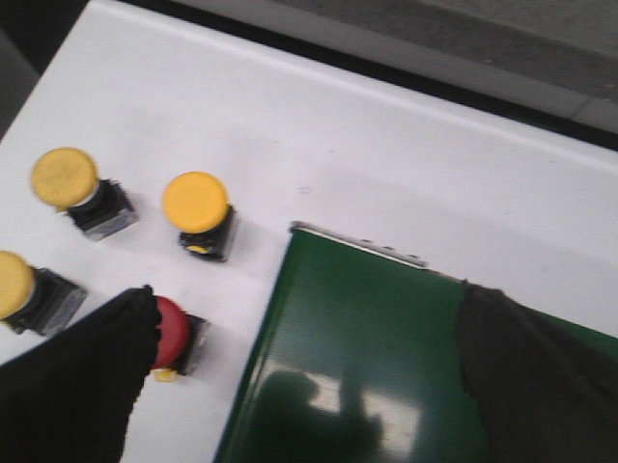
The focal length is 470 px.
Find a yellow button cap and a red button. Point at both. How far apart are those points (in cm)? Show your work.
Yellow button cap: at (15, 272), depth ≈ 25.3 cm
Red button: at (175, 323), depth ≈ 24.7 cm
Offset across the image ≈ 9.0 cm
Depth offset = 25.3 - 24.7 = 0.6 cm
Straight-line distance = sqrt(offset across the image^2 + depth offset^2) = sqrt(9.0^2 + 0.6^2) = 9.0 cm
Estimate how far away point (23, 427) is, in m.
0.064
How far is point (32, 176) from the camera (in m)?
0.274
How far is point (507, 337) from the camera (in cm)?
9.0
